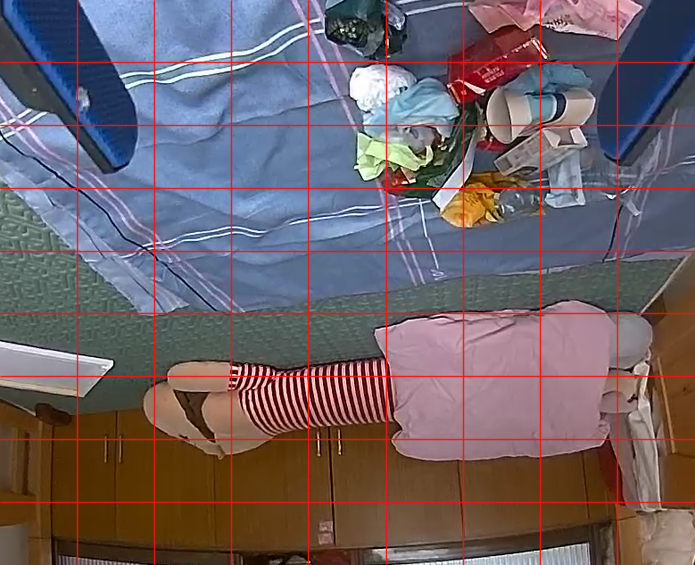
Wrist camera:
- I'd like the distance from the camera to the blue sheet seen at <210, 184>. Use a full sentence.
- The camera is 63.2 centimeters from the blue sheet seen at <210, 184>.
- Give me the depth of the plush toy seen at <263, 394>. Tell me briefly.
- Roughly 133.1 centimeters.
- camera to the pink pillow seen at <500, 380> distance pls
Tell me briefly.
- I'd estimate 110.9 centimeters.
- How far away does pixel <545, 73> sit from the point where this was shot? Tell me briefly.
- Somewhere near 46.7 centimeters.
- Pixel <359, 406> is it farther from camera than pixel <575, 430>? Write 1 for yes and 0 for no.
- 1
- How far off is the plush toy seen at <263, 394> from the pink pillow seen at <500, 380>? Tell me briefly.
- My estimate is 57.7 centimeters.
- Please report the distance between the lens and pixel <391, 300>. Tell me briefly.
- Around 101.4 centimeters.
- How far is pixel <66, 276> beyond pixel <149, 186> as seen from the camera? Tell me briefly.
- By about 19.6 centimeters.
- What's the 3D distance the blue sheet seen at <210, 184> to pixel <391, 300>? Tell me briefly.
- Roughly 47.6 centimeters in a straight line.
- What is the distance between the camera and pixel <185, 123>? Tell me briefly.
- Roughly 53.2 centimeters from the viewpoint.
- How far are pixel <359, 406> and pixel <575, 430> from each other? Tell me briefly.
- Best guess: 52.5 centimeters.
